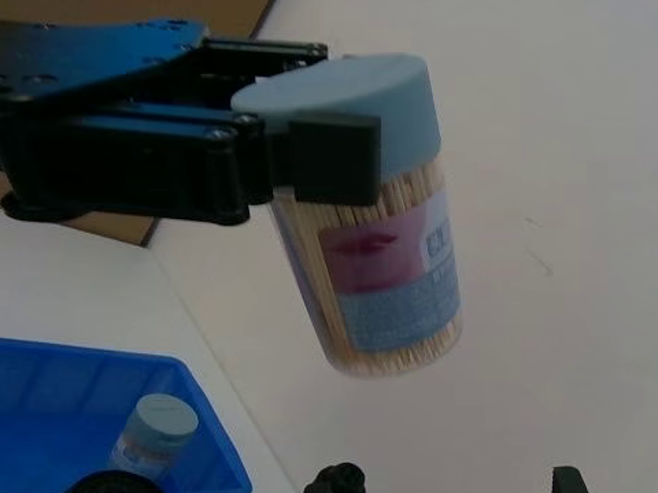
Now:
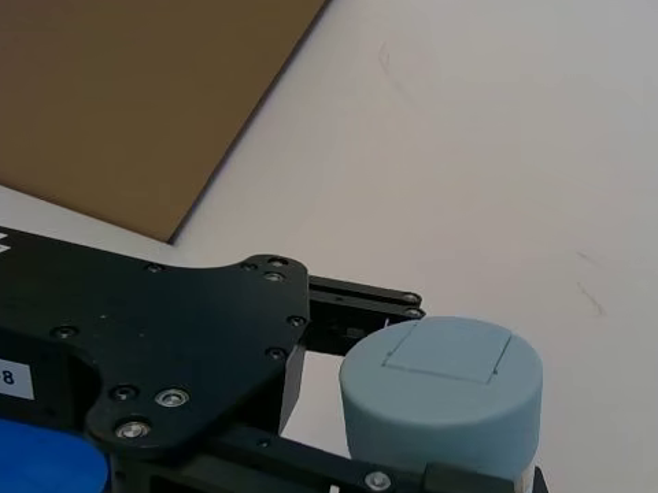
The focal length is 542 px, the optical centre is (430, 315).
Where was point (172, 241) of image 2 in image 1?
[144, 244]
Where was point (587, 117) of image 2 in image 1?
[524, 87]
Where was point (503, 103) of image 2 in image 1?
[447, 81]
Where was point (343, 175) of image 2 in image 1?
hidden
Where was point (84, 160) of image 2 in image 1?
hidden
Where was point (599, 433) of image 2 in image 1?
[554, 385]
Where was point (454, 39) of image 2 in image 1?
[397, 22]
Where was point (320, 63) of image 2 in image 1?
hidden
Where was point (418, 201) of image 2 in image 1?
hidden
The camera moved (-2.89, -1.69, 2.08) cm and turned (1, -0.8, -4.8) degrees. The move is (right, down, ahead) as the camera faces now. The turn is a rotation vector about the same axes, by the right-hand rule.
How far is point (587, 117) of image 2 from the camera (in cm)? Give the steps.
Same point in image 1: (524, 87)
Lens distortion: small
With the camera's turn undone = (524, 87) rotated by (-1, 0.8, 4.8) degrees = (549, 106)
Shift in x = 549 - 587 = -38 px
Pixels from centre = 549 - 430 = 119 px
Depth = (focal length * move right - pixels from centre * move ahead) / shift = (542 * (-2.89) - 119 * 2.08) / (-38) = (-1566.38 - 247.52) / (-38) = -1813.9 / (-38) = 47.7 cm
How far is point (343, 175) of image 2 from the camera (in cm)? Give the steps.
Same point in image 1: hidden, so can't triangulate
Depth ~ 64.9 cm
